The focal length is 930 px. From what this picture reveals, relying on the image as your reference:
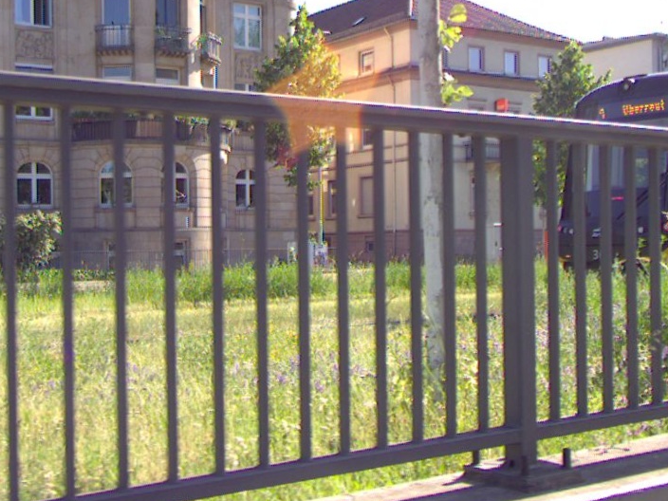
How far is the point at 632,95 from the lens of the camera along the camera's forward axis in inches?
559

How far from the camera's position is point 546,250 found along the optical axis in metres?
3.02

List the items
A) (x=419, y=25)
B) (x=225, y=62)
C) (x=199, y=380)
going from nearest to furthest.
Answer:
(x=419, y=25)
(x=199, y=380)
(x=225, y=62)

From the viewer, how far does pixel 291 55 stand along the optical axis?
2132cm

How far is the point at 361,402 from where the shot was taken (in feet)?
15.3

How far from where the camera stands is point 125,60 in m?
38.6

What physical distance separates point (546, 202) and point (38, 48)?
3781 centimetres

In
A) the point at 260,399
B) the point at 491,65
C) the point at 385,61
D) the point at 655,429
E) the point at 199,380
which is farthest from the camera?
the point at 491,65

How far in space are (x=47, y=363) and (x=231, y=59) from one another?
38.5 metres

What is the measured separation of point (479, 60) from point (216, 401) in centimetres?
5082

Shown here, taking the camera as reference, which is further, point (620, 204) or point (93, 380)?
point (93, 380)

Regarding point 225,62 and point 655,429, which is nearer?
point 655,429

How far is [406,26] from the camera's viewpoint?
4.69 m

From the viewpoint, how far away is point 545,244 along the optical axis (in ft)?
9.55

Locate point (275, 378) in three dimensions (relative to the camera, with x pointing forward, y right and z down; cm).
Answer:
(543, -35, 71)

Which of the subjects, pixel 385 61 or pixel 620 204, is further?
pixel 385 61

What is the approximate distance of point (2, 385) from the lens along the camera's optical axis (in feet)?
18.2

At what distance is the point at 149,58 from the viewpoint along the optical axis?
127 ft

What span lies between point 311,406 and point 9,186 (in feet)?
113

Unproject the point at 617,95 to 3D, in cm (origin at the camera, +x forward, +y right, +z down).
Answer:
(1439, 398, -215)

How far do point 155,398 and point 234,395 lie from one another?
48 centimetres

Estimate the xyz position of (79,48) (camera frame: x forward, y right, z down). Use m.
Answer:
(38.47, -10.82, -8.25)

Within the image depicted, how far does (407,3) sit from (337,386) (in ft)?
6.62
